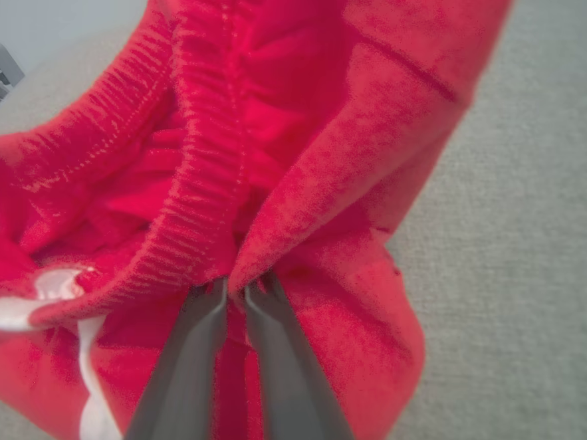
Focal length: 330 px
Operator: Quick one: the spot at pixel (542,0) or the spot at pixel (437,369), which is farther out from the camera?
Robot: I think the spot at pixel (542,0).
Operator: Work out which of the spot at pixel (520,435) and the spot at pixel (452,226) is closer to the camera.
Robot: the spot at pixel (520,435)
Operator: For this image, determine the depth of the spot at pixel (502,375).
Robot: About 9.9 centimeters from the camera.
